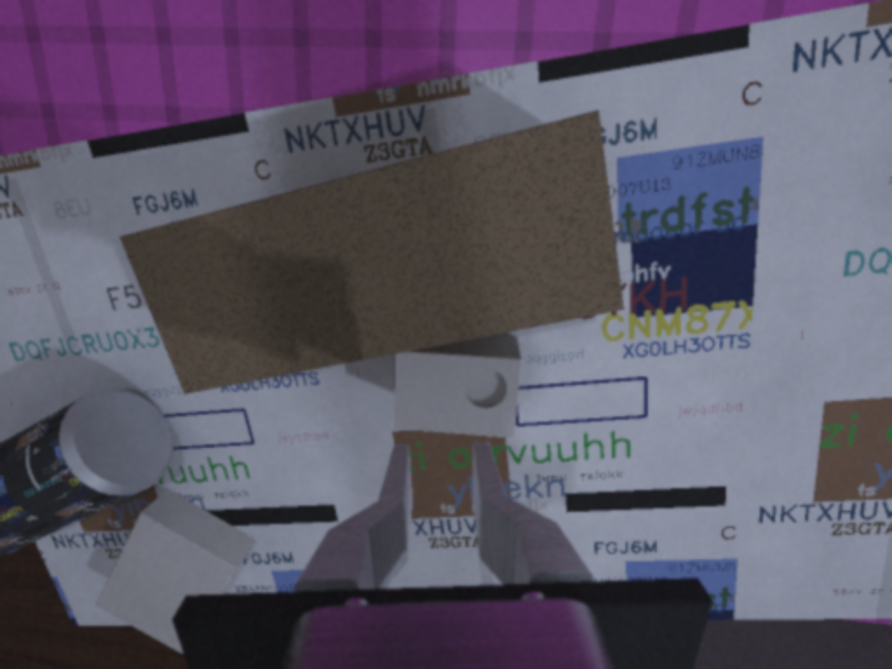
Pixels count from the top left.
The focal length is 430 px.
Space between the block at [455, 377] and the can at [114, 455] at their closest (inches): 6
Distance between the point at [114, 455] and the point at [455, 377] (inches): 8
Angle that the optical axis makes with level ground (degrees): 73
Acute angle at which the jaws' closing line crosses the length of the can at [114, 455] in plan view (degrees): 27
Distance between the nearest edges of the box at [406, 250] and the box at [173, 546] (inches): 5
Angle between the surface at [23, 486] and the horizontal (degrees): 8
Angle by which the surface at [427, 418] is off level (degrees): 0
